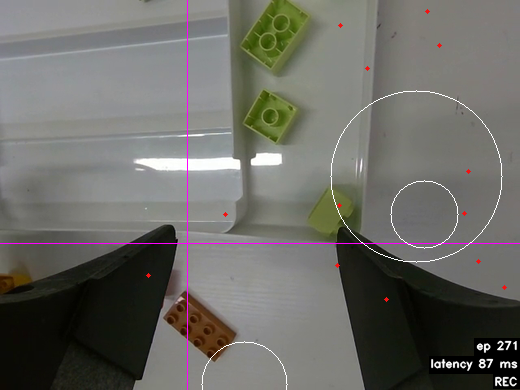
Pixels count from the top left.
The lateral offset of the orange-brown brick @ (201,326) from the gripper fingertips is 55 mm left.
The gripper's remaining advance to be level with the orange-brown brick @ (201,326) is 12 mm.
